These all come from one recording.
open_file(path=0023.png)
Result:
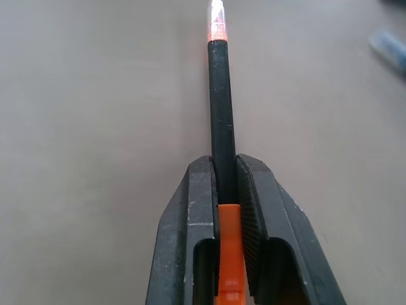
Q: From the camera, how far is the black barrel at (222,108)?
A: approx. 10 cm
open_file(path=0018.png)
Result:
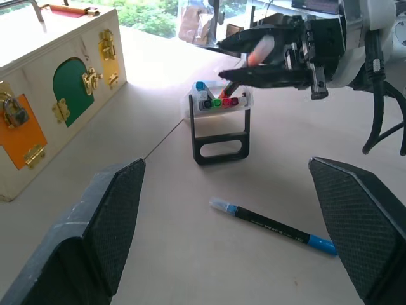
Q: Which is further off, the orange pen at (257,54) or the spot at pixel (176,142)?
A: the spot at pixel (176,142)
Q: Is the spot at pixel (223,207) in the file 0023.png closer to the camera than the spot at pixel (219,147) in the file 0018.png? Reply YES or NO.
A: YES
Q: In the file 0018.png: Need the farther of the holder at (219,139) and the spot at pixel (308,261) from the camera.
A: the holder at (219,139)
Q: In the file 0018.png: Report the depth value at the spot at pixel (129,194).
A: approx. 8 cm
